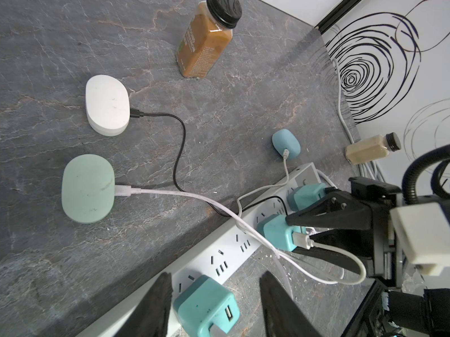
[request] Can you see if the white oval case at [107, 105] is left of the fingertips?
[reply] Yes
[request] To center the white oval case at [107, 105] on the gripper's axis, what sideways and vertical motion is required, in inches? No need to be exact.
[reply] Left by 4 inches; up by 2 inches
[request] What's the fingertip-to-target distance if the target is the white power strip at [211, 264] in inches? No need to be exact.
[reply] Around 5 inches
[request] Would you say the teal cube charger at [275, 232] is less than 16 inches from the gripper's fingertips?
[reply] Yes
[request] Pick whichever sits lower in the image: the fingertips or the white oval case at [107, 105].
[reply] The fingertips
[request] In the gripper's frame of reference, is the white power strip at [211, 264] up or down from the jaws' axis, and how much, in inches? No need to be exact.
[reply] Down by 4 inches
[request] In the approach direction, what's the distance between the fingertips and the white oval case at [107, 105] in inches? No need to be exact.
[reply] Around 5 inches
